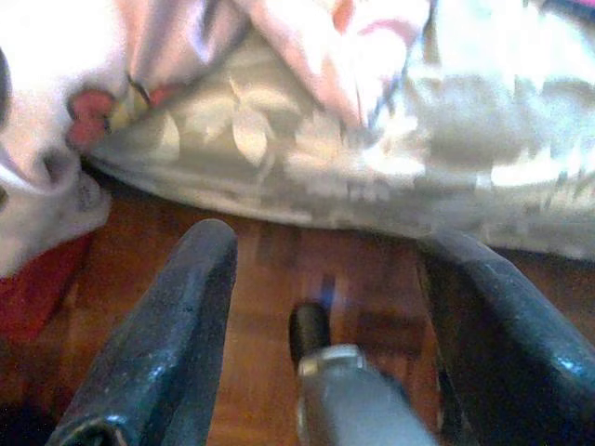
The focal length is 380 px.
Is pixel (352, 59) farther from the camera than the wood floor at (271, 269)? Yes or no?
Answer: No.
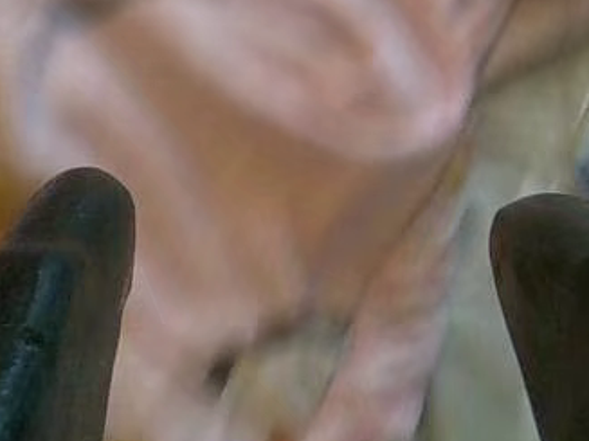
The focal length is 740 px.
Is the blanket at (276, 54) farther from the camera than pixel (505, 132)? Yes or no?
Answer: No.
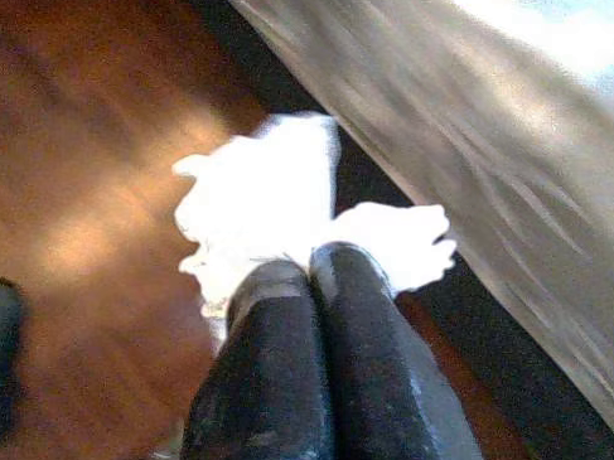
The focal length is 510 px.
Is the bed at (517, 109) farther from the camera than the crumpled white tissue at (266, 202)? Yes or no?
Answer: Yes.
